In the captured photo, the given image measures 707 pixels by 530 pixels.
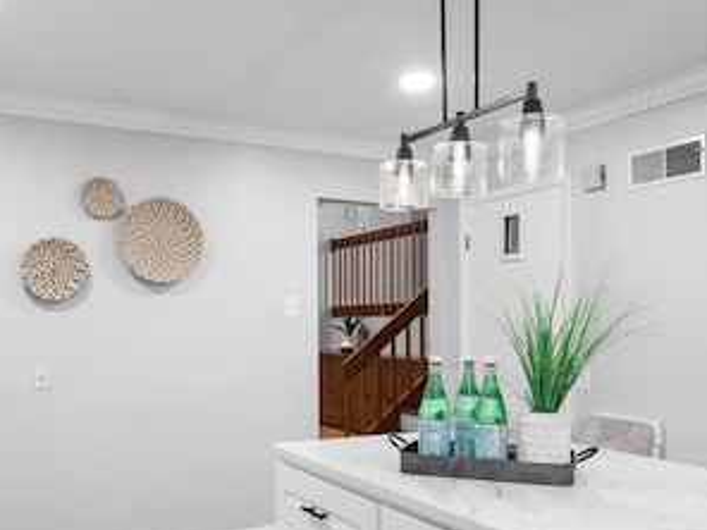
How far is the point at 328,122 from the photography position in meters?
4.09

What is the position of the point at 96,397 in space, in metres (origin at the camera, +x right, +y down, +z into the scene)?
(-1.31, 0.67, 3.57)

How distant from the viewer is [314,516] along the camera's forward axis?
2037 mm

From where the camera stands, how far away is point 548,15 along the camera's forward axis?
109 inches

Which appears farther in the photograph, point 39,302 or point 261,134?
point 261,134

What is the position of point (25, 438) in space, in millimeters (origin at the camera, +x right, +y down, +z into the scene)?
(-1596, 840, 3370)

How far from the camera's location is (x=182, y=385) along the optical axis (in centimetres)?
381

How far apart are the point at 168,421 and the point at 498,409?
7.74 ft

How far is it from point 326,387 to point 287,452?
5025mm

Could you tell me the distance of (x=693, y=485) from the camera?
5.81 feet

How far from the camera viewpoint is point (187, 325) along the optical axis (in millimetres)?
3853

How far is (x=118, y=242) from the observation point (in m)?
3.68

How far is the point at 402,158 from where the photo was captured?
2184 millimetres

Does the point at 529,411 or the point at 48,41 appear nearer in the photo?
the point at 529,411

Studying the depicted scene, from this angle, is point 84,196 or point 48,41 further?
point 84,196

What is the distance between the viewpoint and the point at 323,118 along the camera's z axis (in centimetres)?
399

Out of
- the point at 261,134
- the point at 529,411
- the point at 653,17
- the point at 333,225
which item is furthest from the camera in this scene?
the point at 333,225

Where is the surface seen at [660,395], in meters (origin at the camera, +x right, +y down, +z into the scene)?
(1.40, 0.61, 3.43)

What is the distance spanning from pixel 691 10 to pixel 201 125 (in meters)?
2.32

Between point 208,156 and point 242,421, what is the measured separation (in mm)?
1470

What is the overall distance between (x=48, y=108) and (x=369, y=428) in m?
4.01

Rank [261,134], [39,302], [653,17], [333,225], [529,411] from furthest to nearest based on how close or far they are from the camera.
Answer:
[333,225] > [261,134] > [39,302] > [653,17] > [529,411]

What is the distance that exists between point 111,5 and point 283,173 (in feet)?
5.78
